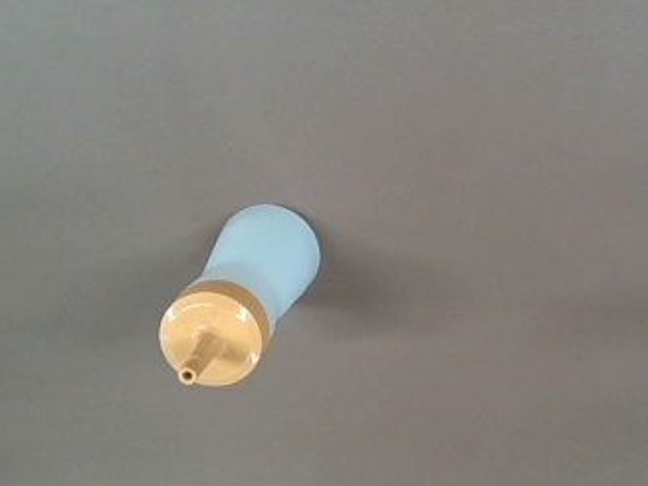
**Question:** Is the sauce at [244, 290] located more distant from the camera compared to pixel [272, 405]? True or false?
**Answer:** False.

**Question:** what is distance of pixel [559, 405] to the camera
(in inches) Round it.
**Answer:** Roughly 22 in.

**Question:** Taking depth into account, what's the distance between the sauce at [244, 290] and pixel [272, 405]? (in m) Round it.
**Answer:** Roughly 0.20 m.

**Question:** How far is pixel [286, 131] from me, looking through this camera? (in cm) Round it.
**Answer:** Roughly 53 cm.

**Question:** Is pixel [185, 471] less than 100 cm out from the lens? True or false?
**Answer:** True.

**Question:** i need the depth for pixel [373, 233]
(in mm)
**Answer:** Roughly 540 mm.

